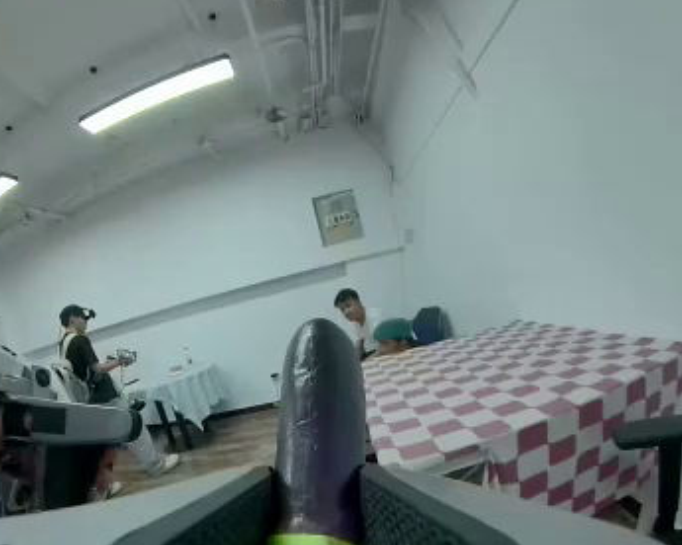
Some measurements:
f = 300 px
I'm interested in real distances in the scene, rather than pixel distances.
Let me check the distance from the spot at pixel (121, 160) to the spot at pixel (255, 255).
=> 1.91 m.
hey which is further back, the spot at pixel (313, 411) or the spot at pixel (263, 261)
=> The spot at pixel (263, 261).
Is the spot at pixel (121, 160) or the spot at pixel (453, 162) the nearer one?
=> The spot at pixel (453, 162).
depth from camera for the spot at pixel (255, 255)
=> 3.23 m.
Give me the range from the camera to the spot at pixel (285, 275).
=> 3.23 m.
